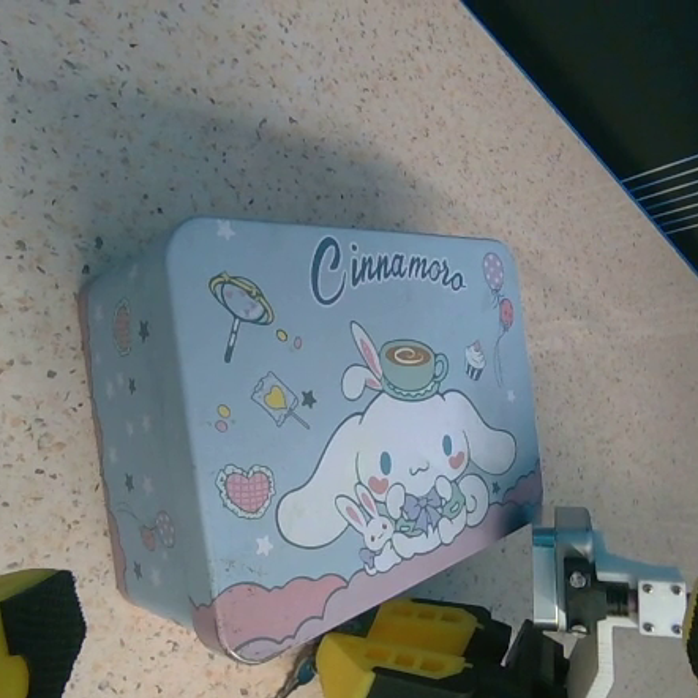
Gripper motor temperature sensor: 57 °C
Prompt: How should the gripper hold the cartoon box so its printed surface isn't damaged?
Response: Grip the sides gently

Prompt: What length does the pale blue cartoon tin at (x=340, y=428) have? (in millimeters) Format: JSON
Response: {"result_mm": 182}

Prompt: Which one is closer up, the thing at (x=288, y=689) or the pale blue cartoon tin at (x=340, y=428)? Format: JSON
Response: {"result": "pale blue cartoon tin"}

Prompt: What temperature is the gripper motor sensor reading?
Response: 57 °C

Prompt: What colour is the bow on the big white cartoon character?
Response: Purple

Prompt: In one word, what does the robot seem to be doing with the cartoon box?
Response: Grasping

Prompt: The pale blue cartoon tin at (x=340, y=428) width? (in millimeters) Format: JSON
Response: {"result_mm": 127}

